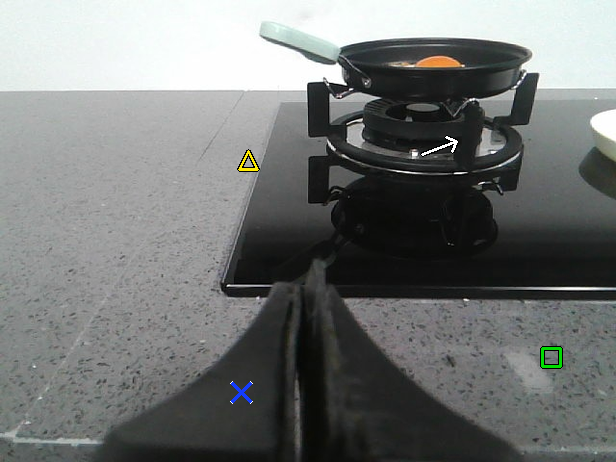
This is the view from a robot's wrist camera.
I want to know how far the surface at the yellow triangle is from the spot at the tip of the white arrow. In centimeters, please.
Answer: Approx. 18.5 cm.
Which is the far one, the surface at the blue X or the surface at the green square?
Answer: The surface at the green square.
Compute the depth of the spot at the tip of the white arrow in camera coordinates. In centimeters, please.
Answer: Approx. 39.7 cm.
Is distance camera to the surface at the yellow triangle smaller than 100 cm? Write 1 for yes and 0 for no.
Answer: 1
